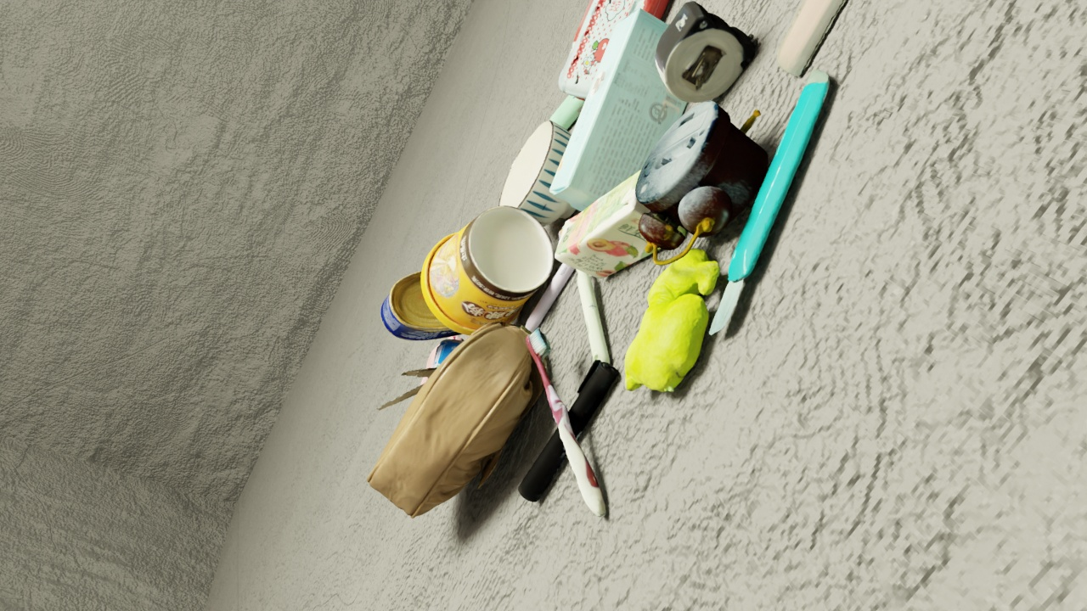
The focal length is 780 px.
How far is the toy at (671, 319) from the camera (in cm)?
52.6
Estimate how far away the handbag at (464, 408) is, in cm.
73.6
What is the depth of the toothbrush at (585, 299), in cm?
68.4
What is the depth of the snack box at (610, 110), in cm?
68.8
